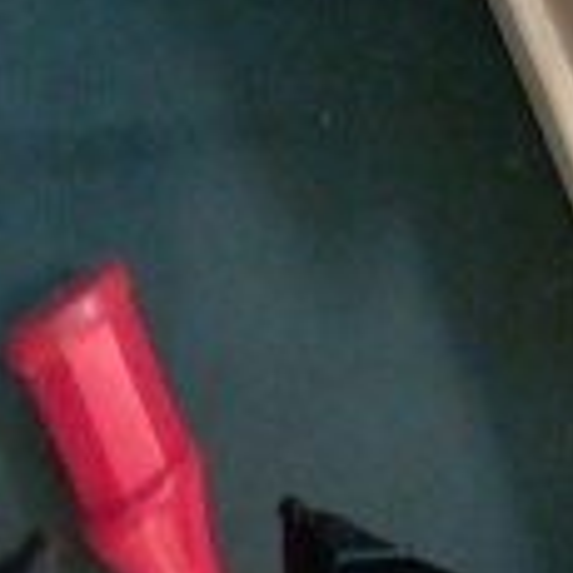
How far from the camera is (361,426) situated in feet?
0.70

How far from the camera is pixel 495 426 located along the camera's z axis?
0.738 ft

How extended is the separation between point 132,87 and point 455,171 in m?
0.09

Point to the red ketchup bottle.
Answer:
(132,475)

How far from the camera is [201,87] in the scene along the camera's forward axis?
19.9 centimetres

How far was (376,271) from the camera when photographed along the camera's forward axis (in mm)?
214

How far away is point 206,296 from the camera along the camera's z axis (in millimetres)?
201

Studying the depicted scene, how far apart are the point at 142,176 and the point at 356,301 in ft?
0.20

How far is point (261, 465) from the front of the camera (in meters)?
0.21

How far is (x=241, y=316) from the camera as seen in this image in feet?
0.67

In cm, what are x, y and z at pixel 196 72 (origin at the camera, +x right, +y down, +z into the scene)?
(-2.3, -3.9, 19.8)

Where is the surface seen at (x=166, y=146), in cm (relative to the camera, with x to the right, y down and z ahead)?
(-3.0, -2.6, 19.7)

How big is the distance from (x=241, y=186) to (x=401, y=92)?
0.149 ft

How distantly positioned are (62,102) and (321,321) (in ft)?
0.26

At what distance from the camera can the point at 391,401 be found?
0.21 m
